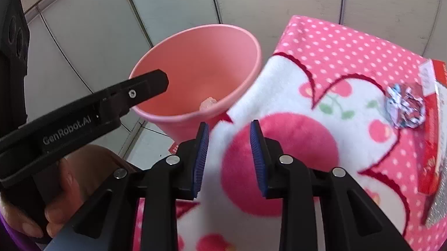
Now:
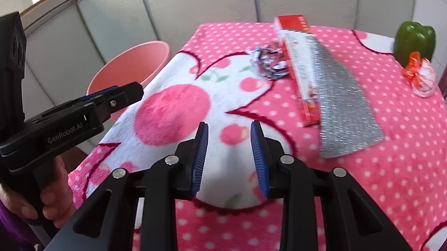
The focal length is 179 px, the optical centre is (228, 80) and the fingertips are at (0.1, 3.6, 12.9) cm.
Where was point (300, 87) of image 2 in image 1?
[436, 158]
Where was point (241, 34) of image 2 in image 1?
[353, 46]
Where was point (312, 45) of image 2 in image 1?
out of view
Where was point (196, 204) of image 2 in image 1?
out of view
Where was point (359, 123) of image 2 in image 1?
out of view
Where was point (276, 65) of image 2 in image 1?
[414, 118]
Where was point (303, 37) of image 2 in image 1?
[446, 96]
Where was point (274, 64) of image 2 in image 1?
[413, 116]
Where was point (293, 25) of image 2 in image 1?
[440, 75]
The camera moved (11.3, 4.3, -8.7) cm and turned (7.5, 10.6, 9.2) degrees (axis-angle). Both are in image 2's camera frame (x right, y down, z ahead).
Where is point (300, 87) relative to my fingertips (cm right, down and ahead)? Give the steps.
In image 1: (436, 158)
Lens distortion: too large to triangulate
Depth by eye ≈ 17.2 cm
Right of the camera ≈ 7.3 cm
Down from the camera ≈ 0.7 cm
Offset = (right, down, depth) - fingertips = (7.3, 0.7, 17.2) - (0.1, 3.6, 12.9) = (7.2, -2.9, 4.3) cm
If I closed now, would that point be between the fingertips? no
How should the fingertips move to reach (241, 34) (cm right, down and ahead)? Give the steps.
In image 1: (353, 46)
Lens distortion: too large to triangulate
Depth by eye ≈ 34.6 cm
Right of the camera ≈ 2.6 cm
Down from the camera ≈ -9.2 cm
Offset = (right, down, depth) - fingertips = (2.6, -9.2, 34.6) - (0.1, 3.6, 12.9) = (2.5, -12.8, 21.7) cm
If I closed now, would that point be between the fingertips? no
